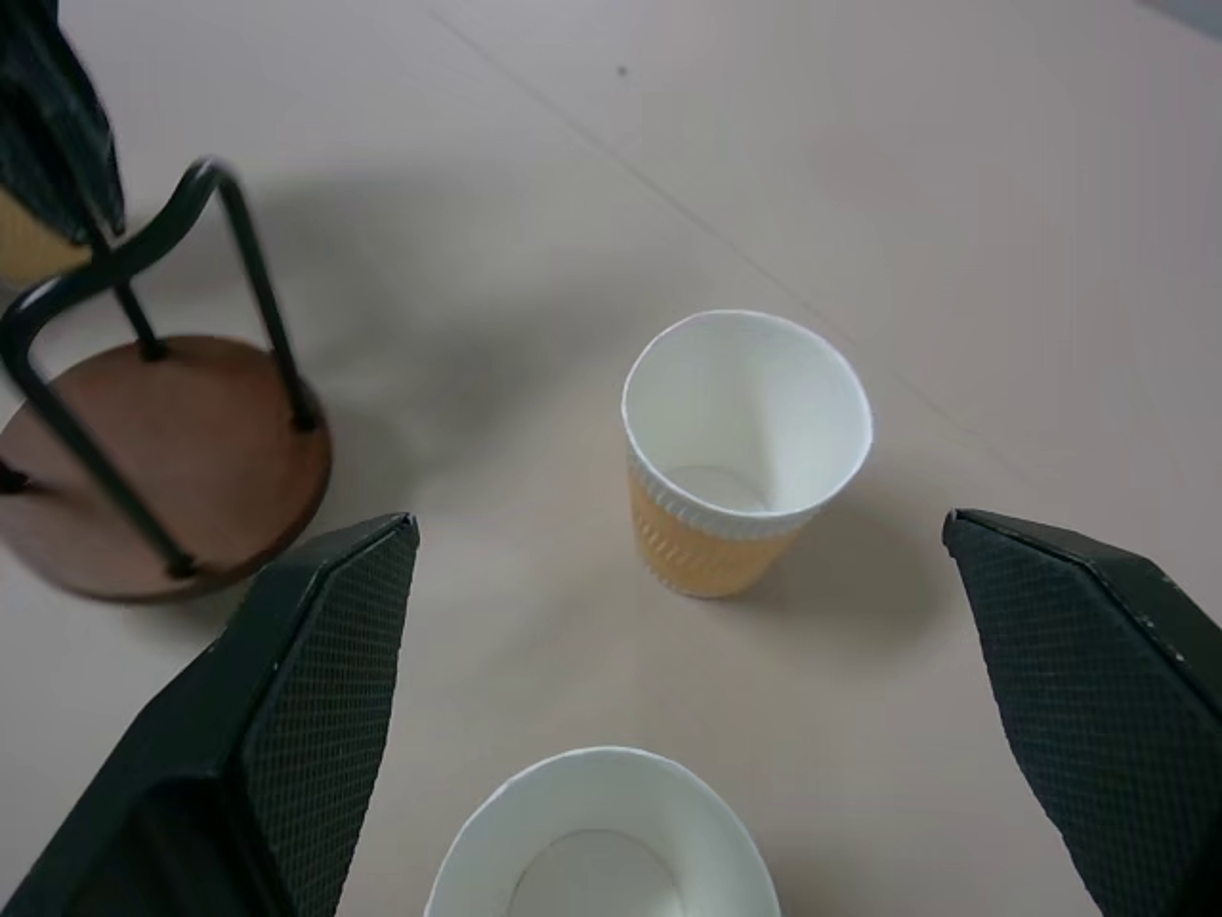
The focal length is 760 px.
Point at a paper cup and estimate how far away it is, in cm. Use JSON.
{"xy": [749, 425], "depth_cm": 27.1}
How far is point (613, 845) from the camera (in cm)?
23.4
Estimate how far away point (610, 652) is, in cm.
26.7
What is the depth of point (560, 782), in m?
0.18
